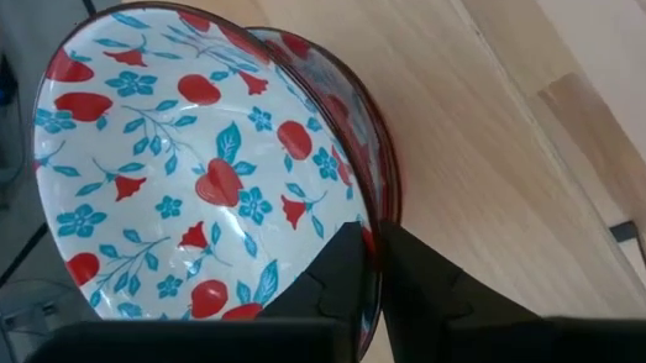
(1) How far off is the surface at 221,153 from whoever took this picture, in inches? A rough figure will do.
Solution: 6
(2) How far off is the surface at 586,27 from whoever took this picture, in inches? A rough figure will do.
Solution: 10
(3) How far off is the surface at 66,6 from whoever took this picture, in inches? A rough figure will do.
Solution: 87
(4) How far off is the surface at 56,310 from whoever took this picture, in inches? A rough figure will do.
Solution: 102
